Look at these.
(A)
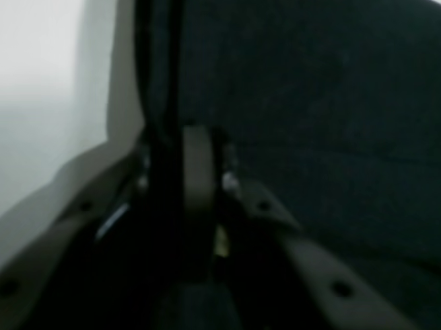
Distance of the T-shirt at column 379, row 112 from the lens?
Around 15 cm

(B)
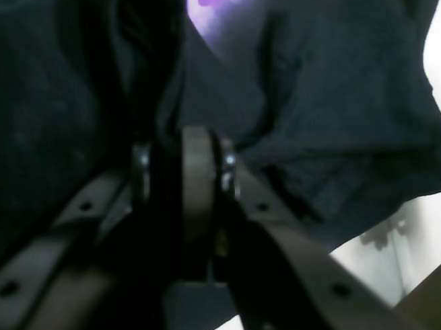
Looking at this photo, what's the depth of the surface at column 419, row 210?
Around 36 cm

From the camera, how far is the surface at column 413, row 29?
Around 30 cm

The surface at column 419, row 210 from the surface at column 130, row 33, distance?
Around 33 cm

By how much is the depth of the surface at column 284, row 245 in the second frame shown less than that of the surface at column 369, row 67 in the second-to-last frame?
8 cm

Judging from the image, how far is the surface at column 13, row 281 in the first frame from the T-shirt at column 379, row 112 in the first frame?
Around 14 cm

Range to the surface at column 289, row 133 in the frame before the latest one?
Around 14 cm

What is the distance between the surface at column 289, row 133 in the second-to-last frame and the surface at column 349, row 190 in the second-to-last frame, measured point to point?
Around 3 cm

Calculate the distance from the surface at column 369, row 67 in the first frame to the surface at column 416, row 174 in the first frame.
Around 5 cm

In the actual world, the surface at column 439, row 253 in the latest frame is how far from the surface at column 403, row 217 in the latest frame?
Around 8 cm

